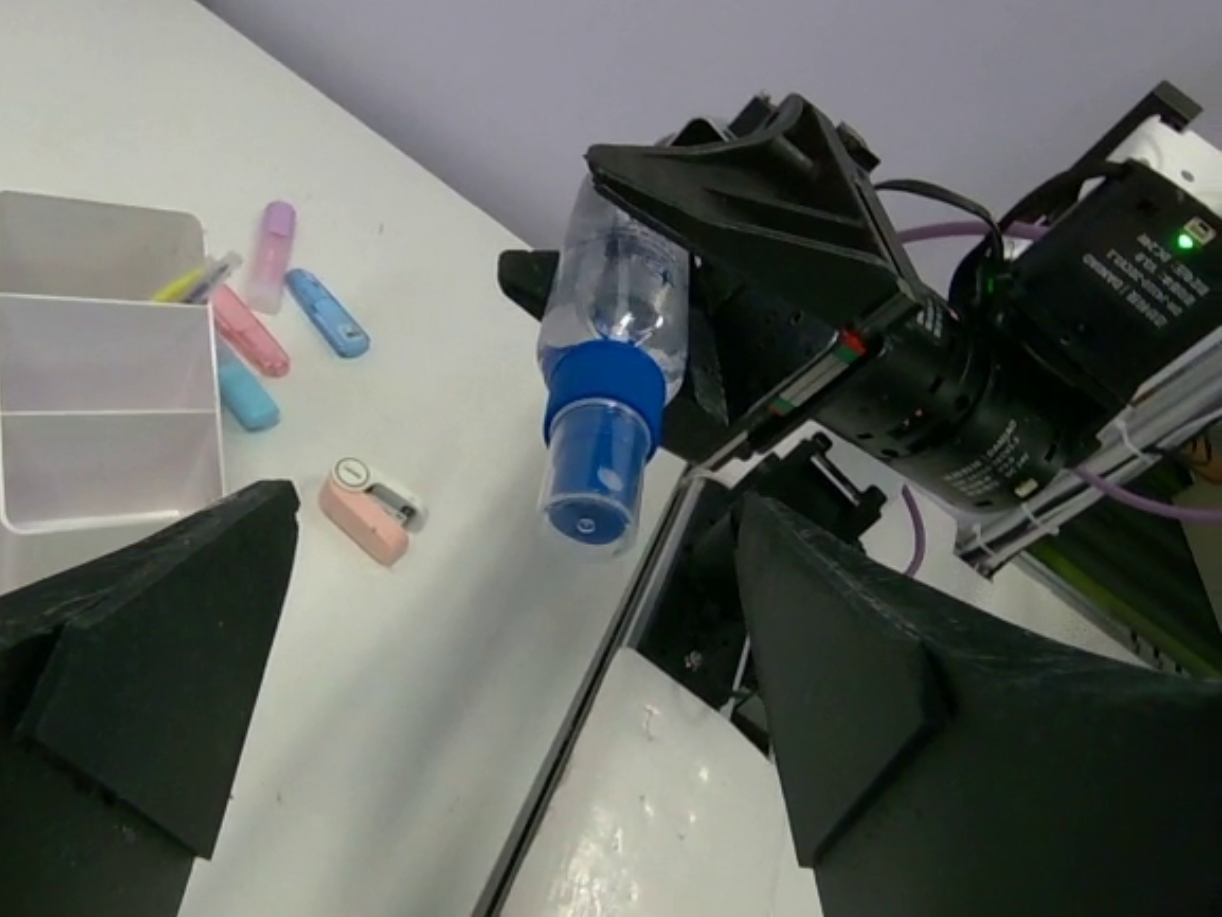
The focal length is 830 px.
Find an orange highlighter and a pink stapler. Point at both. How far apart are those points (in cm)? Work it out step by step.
Orange highlighter: pixel (240, 329), depth ~ 55.9 cm
Pink stapler: pixel (367, 505), depth ~ 49.7 cm
Gap in the image plane ~ 14.9 cm
Depth gap = 55.9 - 49.7 = 6.2 cm
Distance = sqrt(gap in the image plane**2 + depth gap**2) = sqrt(14.9**2 + 6.2**2) = 16.1 cm
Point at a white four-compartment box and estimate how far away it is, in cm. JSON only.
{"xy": [100, 392], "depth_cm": 43.4}
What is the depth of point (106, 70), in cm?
68.2
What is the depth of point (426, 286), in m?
0.699
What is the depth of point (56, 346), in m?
0.398
